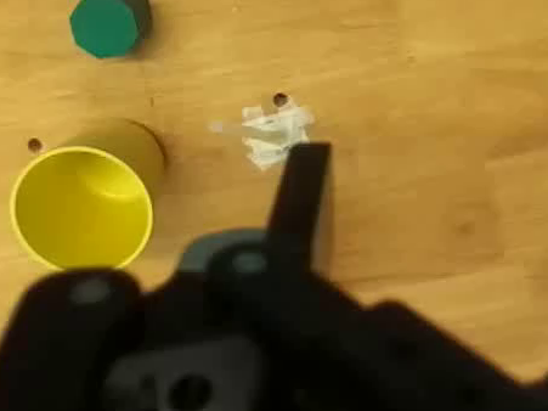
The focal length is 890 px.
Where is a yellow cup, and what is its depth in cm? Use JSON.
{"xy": [82, 203], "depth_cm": 55.6}
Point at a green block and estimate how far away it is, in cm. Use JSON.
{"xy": [108, 17], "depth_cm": 51.0}
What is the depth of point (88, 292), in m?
0.105
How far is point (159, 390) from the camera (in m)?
0.110
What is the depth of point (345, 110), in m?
0.570
